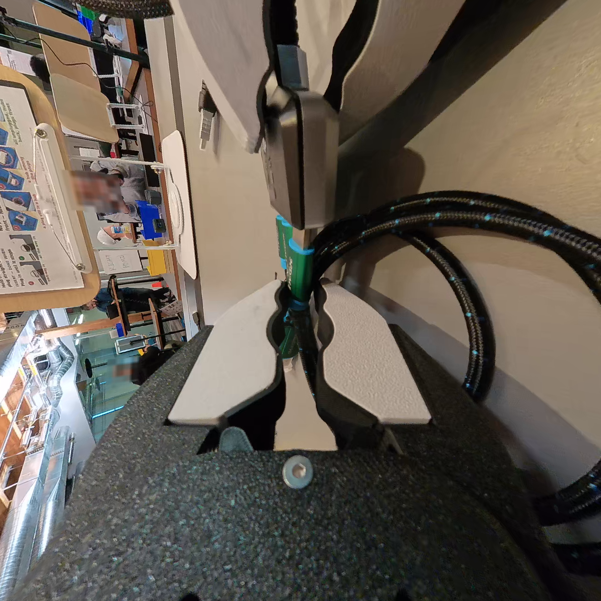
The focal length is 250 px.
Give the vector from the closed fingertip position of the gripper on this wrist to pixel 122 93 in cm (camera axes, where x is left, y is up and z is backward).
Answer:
(113.2, 130.4, -145.9)

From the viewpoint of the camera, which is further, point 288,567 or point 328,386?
point 328,386

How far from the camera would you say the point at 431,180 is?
9.9 centimetres

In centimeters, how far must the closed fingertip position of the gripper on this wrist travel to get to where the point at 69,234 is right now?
44.8

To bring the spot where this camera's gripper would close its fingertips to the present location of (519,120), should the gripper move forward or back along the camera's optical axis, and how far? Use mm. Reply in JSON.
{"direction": "back", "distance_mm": 68}

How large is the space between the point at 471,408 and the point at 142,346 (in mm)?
4076

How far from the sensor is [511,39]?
0.243ft

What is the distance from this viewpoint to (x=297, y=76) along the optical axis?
91 millimetres

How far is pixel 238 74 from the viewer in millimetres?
75

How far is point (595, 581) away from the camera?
0.262 ft

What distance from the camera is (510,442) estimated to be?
0.094 metres

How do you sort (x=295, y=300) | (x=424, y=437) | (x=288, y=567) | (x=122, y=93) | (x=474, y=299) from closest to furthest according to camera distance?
(x=288, y=567)
(x=424, y=437)
(x=474, y=299)
(x=295, y=300)
(x=122, y=93)

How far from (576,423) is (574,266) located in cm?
4.9

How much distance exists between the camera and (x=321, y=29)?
130 mm

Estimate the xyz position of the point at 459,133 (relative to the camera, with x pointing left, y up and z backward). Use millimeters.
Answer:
(-56, 59, -89)

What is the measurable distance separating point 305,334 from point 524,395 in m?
0.090

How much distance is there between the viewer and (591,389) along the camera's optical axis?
0.242ft

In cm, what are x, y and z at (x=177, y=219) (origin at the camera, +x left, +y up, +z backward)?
(21.7, 14.2, -44.4)

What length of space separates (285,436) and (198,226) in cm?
30.9

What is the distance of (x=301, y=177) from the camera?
0.083m

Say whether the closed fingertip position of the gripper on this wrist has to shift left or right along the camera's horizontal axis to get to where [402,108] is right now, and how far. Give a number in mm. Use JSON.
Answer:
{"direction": "right", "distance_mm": 43}

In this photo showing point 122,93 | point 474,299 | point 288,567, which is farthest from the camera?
point 122,93

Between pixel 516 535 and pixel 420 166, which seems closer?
pixel 516 535

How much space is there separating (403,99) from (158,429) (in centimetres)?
14.2

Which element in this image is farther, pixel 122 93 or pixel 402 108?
pixel 122 93

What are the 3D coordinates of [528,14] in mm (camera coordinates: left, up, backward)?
(-64, 80, -71)
